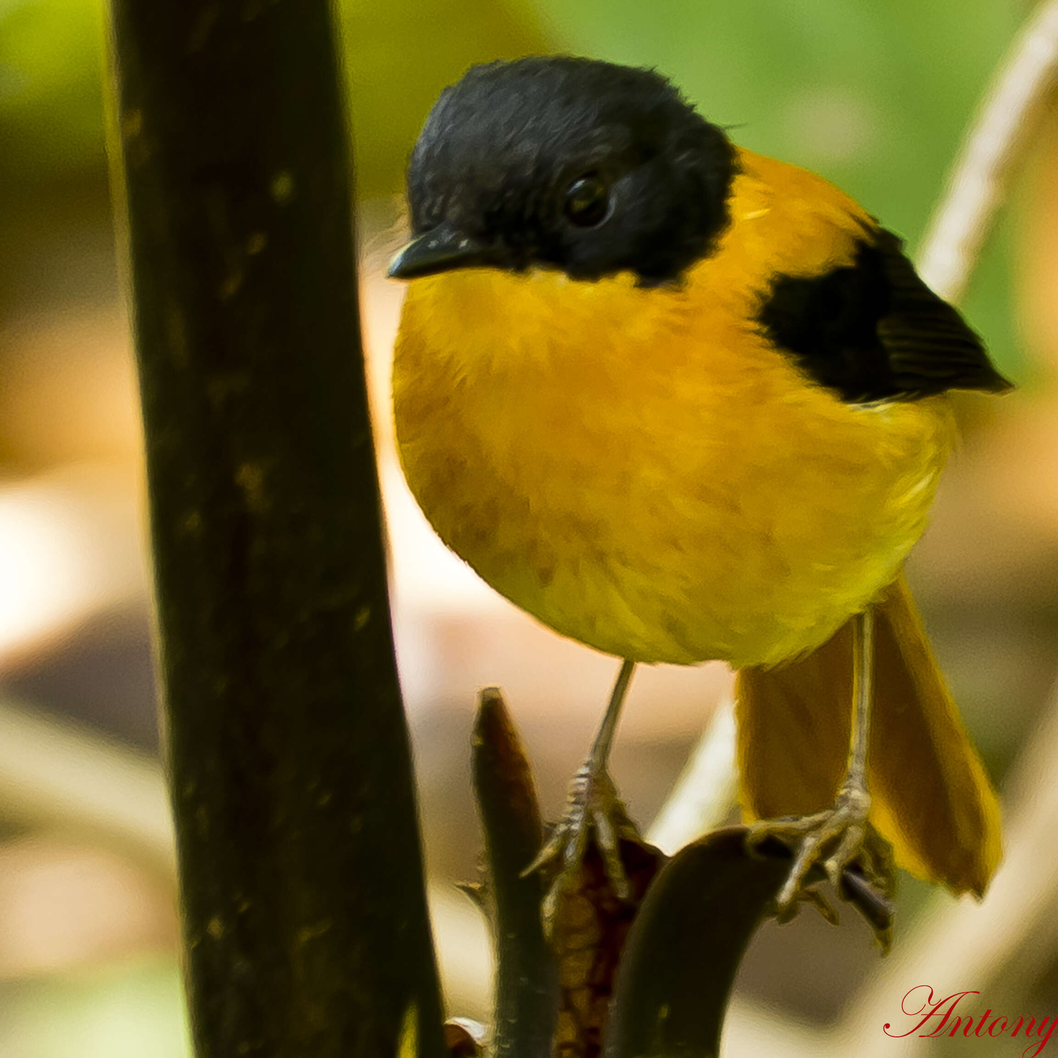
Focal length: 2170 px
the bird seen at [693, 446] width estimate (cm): 4.2
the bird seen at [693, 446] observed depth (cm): 16.3
